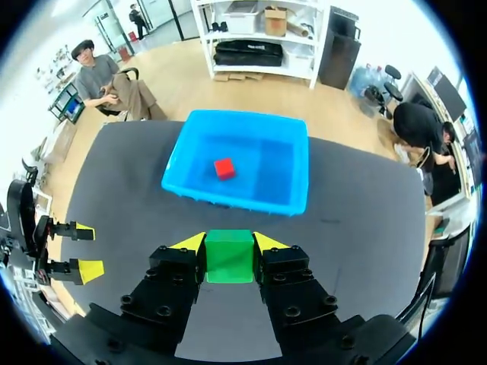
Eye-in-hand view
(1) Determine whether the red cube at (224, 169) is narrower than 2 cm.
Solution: No.
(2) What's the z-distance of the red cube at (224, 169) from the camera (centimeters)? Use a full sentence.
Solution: As far as I can tell, the red cube at (224, 169) is 28.7 cm from the camera.
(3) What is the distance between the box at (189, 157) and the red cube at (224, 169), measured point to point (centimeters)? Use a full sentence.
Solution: Going straight from the box at (189, 157) to the red cube at (224, 169) covers 8.3 cm.
